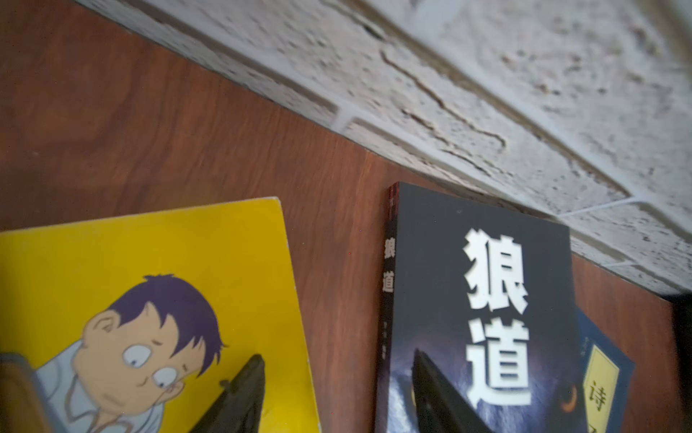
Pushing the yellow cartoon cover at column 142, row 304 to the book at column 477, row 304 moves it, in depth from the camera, farther
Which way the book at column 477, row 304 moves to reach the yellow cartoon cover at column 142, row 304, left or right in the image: left.
